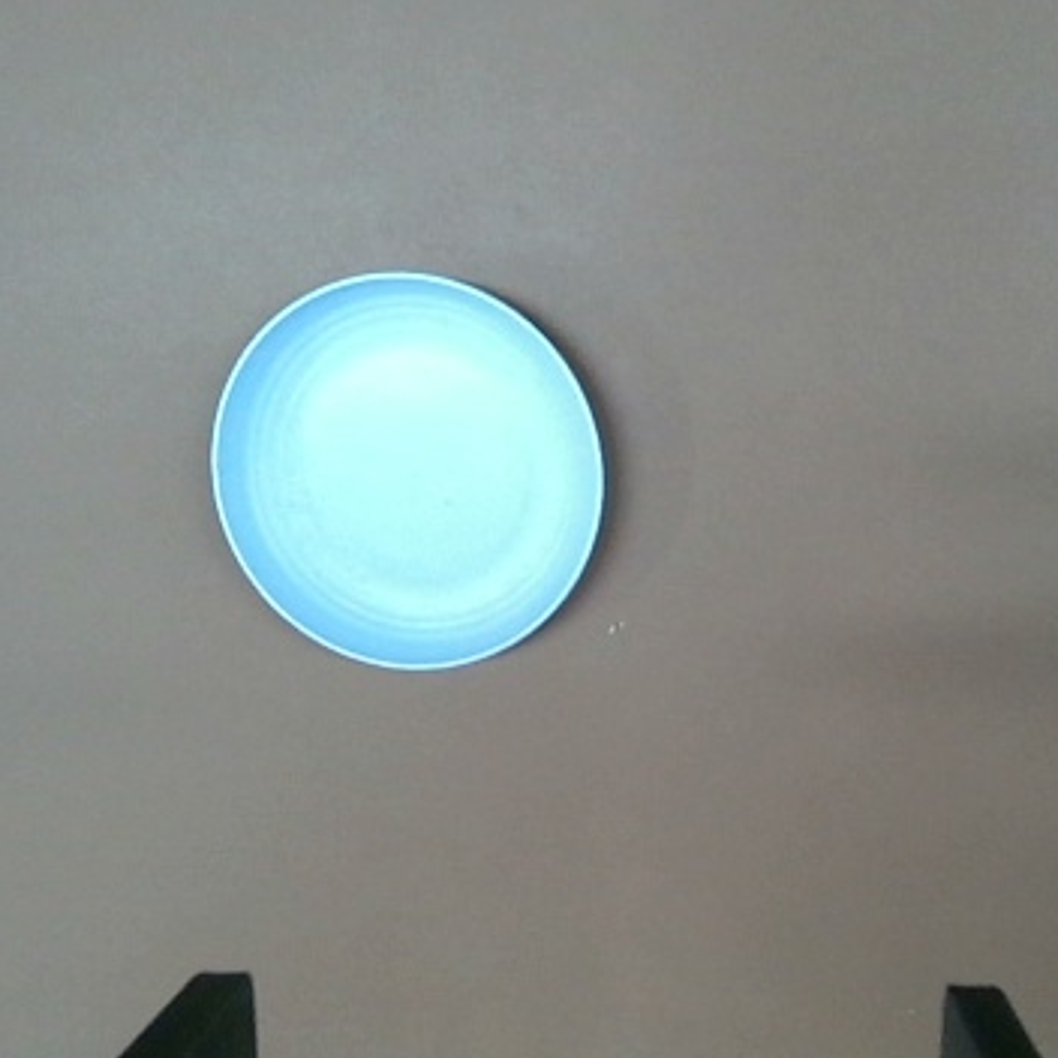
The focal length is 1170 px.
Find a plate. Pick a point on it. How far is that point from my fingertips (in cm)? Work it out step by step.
Where the fingertips would meet: pixel (600, 1051), depth ~ 16.4 cm
Plate: pixel (407, 461), depth ~ 59.9 cm
Forward = object depth - fingertip depth = 59.9 - 16.4 = 43.5 cm
Right of the fingertips ~ -12.7 cm
Down from the fingertips ~ -13.9 cm
Total distance = sqrt(forward**2 + right**2 + down**2) = sqrt(43.5**2 + (-12.7)**2 + (-13.9)**2) = 47.4 cm
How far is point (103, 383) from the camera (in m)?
0.604
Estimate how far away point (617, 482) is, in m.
0.599
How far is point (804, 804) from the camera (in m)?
0.634
